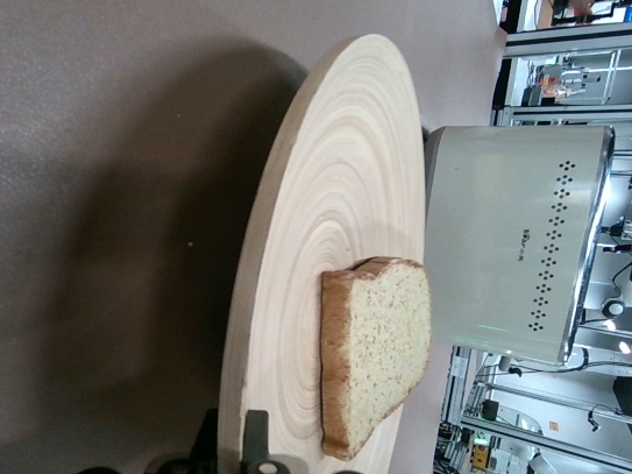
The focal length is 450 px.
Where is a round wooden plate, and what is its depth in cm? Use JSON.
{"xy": [341, 196], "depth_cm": 25.8}
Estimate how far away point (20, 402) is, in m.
0.13
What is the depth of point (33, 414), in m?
0.13
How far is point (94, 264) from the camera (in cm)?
14.3
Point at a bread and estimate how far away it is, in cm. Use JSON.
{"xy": [377, 302], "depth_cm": 27.2}
